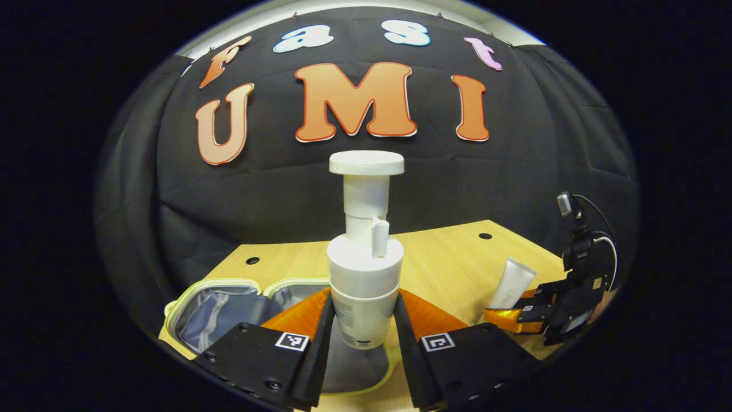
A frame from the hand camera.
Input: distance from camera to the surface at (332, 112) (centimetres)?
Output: It's 22 cm away.
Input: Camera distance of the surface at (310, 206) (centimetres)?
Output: About 28 cm.
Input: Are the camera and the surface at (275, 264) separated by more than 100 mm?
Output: yes
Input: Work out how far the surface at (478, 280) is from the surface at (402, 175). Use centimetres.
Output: About 20 cm apart.
